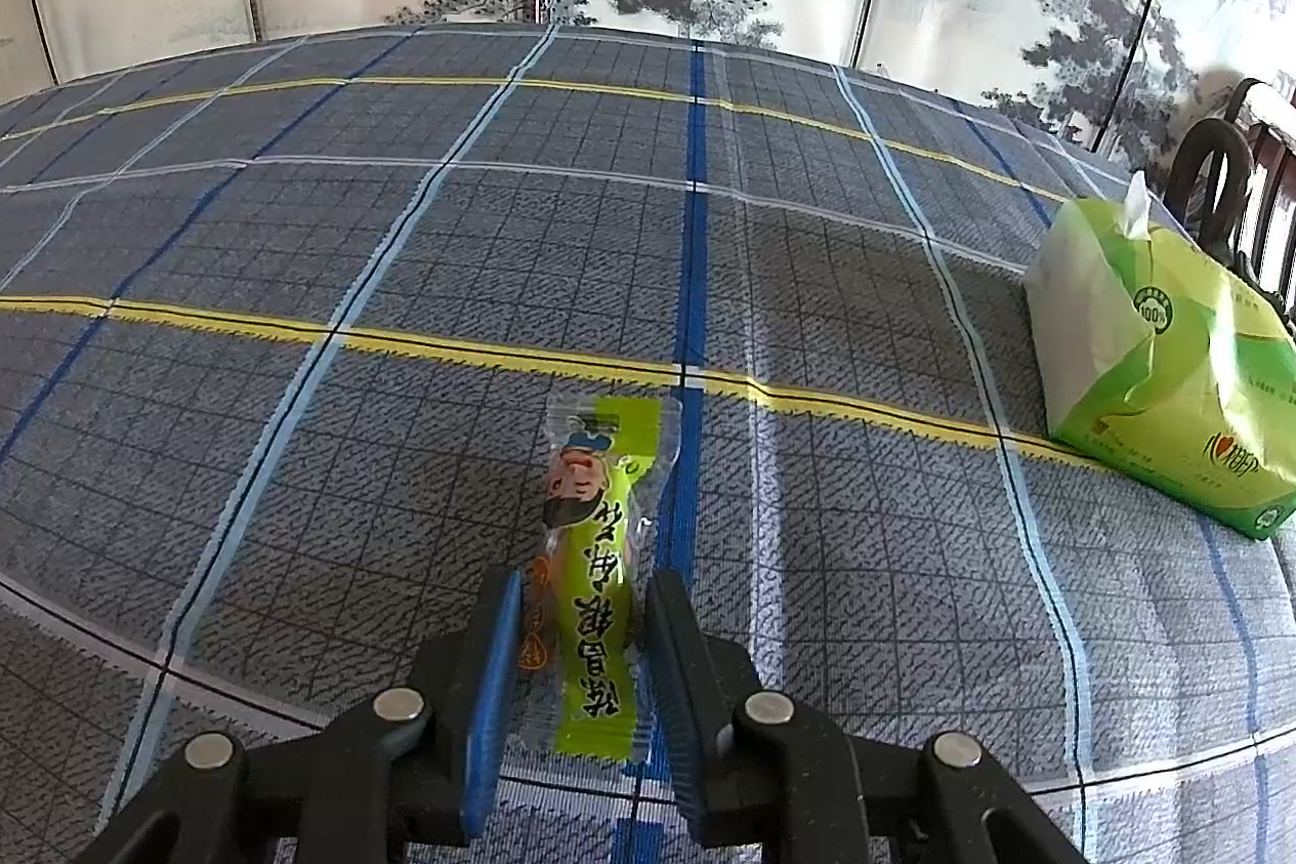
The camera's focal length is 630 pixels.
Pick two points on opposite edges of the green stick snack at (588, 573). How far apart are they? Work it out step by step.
True size ≈ 1.9 cm
Edge pixels: (534, 567), (632, 578)
Size in pixels = √((632 − 534)² + (578 − 567)²) = 99 px
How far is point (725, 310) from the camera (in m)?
0.19
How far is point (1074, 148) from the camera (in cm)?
37.4
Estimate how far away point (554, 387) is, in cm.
16.6
